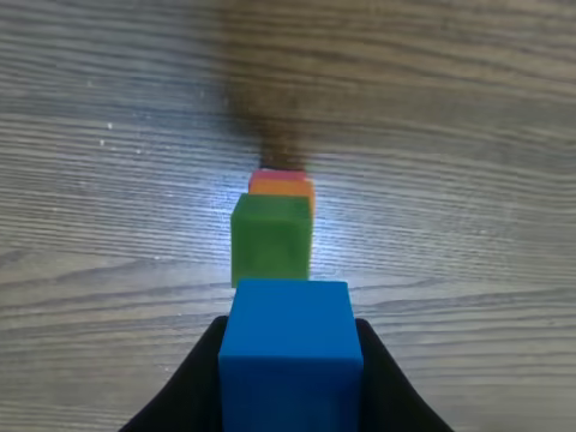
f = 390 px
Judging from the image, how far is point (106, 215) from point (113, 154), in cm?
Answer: 3.8 centimeters
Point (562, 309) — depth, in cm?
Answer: 25.3 centimeters
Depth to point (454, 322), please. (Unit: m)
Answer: 0.256 meters
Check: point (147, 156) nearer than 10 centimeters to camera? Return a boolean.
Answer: false
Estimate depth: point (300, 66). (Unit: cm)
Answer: 20.7 centimeters
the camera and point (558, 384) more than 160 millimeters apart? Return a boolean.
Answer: true
